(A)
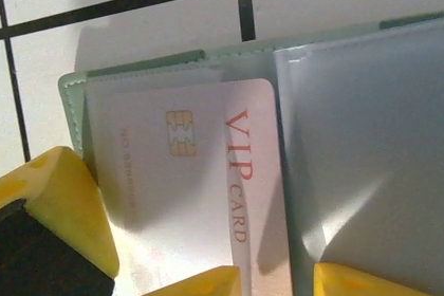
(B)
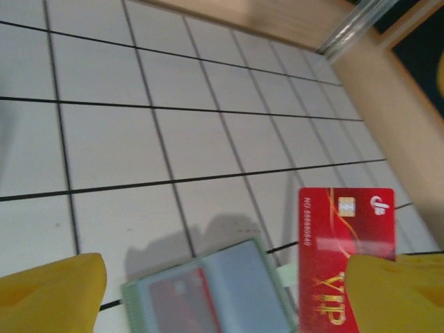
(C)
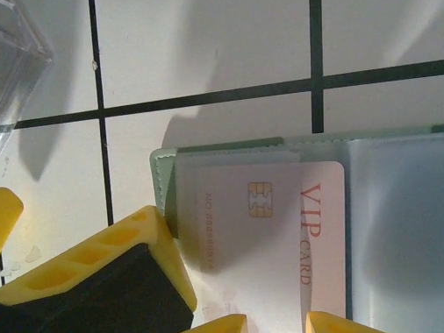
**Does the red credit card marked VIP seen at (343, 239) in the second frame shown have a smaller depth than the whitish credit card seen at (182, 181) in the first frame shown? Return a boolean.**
False

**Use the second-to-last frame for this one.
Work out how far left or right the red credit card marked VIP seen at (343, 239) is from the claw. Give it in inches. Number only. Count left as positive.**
-2.7

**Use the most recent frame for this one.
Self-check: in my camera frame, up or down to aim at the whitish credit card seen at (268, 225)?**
up

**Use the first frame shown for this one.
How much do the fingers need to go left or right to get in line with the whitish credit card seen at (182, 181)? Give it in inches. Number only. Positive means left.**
1.0

